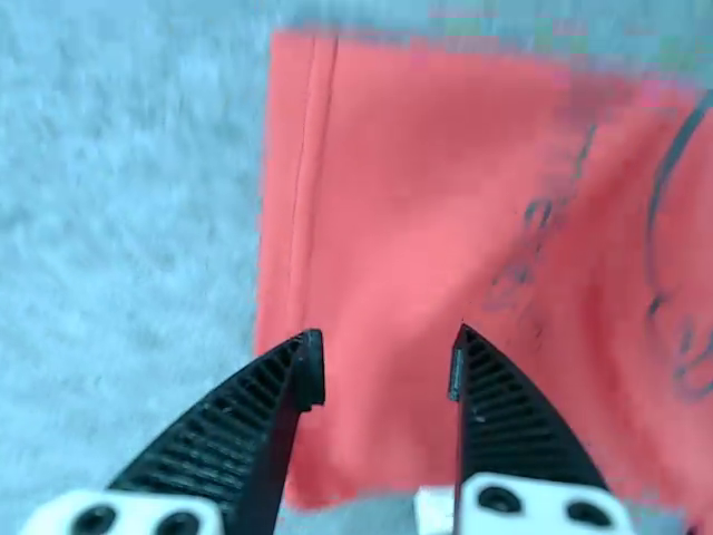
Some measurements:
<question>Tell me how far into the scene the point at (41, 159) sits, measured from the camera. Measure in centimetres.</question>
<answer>I'd estimate 16.2 centimetres.</answer>
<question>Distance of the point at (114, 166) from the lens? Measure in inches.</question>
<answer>Maybe 6.4 inches.</answer>
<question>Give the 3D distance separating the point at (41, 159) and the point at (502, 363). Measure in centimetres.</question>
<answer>approx 15.1 centimetres</answer>
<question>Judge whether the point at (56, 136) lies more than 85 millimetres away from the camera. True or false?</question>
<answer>true</answer>
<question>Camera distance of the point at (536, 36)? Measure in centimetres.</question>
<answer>Close to 15.0 centimetres.</answer>
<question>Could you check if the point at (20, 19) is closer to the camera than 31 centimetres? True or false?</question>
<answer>true</answer>
